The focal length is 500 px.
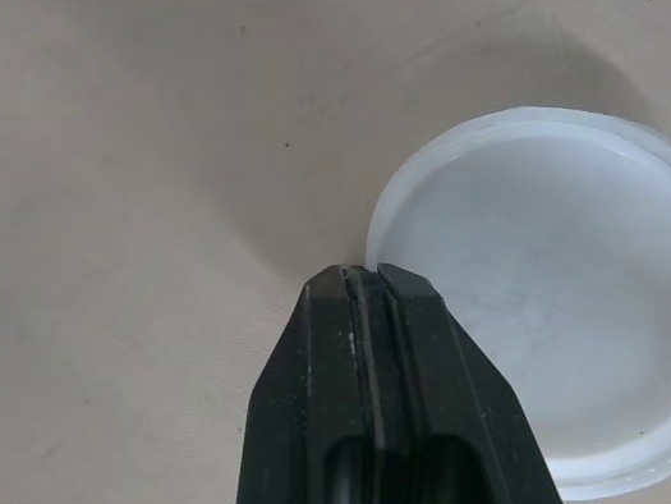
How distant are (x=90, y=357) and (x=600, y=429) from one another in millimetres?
102

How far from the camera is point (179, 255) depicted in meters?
0.103

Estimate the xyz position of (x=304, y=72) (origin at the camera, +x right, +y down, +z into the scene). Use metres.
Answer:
(-0.006, -0.036, 0.099)

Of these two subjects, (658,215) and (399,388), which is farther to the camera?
(658,215)

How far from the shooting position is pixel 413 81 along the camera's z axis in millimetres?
97

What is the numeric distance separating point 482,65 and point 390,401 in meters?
0.068

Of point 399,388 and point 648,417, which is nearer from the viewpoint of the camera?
point 399,388

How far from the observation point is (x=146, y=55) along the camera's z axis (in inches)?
3.92

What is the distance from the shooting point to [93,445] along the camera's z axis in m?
0.109

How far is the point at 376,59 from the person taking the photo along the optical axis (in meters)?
0.098

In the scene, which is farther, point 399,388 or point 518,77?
point 518,77

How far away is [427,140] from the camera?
97 mm

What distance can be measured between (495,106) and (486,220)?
0.073 ft

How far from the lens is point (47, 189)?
0.337 ft

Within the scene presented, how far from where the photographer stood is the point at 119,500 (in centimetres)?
10.7

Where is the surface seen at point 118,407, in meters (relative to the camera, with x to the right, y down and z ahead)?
(-0.046, 0.033, 0.106)

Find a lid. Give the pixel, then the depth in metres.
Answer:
(554,296), 0.095 metres

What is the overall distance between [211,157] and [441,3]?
55mm
